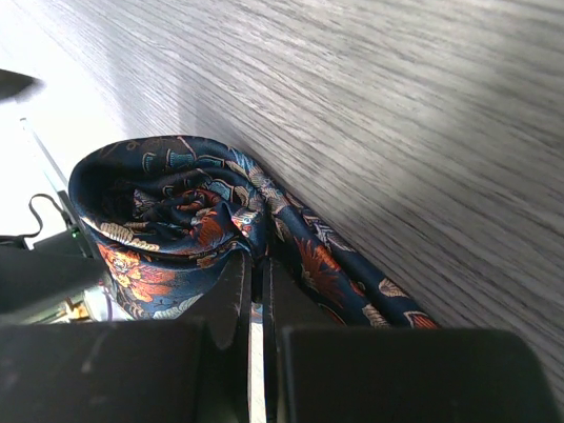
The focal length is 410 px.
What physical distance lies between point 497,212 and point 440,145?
1.7 centimetres

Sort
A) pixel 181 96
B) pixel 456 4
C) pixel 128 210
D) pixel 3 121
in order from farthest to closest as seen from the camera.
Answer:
pixel 3 121, pixel 181 96, pixel 128 210, pixel 456 4

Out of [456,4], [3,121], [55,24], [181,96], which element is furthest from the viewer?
[3,121]

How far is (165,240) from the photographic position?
5.05 inches

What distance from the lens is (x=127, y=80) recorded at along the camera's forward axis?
8.35 inches

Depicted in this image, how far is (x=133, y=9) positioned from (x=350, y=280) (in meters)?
0.15

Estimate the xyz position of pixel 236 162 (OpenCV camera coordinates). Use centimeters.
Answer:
(-1.6, -1.7, 14.3)

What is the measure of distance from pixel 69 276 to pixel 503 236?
184 mm

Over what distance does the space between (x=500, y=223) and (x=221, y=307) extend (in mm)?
60

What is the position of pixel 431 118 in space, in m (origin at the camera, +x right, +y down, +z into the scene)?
(0.030, -0.019, 0.084)

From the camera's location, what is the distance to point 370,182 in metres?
0.10

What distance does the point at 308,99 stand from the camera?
0.11 metres

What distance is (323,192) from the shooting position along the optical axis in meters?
0.12

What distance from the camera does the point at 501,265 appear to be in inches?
3.34

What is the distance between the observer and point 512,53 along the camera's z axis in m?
0.07

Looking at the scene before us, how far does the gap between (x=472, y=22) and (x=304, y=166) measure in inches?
2.41

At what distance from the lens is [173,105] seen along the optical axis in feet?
0.59

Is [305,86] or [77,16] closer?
[305,86]

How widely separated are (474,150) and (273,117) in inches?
2.48

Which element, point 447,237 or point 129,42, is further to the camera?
point 129,42

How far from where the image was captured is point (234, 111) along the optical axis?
14.2 cm

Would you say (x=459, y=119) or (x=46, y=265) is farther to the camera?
(x=46, y=265)

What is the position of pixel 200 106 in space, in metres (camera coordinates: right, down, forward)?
(-0.032, -0.041, 0.160)
